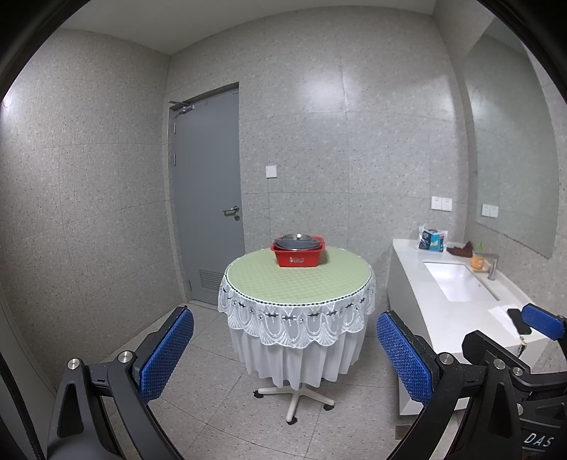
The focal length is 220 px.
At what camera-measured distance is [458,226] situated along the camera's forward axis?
120.1 centimetres

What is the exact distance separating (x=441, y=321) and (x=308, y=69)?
67.69 inches

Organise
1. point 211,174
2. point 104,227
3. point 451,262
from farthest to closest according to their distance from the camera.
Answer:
point 211,174 > point 104,227 > point 451,262

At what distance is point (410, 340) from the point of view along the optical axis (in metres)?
0.083

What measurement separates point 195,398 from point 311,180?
67.02 inches

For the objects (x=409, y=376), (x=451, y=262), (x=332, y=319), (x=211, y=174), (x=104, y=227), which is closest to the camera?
(x=409, y=376)

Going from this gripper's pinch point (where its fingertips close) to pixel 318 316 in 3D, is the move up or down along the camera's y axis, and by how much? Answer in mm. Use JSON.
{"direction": "down", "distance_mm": 191}

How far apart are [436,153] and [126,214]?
2442mm

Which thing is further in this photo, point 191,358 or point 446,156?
point 191,358

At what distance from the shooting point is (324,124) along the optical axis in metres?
1.358

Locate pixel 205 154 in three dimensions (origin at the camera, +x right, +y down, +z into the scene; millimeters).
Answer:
(-698, -788, 1771)

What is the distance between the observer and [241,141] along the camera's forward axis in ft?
5.188

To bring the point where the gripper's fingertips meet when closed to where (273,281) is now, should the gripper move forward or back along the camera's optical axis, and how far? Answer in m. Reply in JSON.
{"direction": "forward", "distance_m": 0.682}

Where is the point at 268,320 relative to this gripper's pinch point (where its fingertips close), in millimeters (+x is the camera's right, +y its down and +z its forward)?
(-47, 210, 539)

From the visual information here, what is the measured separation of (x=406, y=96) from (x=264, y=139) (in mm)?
1093

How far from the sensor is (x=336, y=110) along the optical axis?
1.299 meters

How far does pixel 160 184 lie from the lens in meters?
1.897

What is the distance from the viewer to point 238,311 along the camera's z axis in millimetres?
753

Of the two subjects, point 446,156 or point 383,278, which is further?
point 383,278

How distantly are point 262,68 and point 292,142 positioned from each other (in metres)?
0.716

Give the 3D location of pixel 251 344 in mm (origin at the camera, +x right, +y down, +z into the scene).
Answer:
(-124, 388, 776)

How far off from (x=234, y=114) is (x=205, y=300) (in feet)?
6.207

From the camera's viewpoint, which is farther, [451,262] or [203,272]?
[203,272]

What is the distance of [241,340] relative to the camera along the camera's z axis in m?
0.826

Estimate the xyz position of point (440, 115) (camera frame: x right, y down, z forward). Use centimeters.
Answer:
(106.4, -86.4, 103.6)

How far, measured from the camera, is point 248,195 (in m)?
1.688

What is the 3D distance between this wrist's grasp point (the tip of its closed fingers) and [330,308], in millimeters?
557
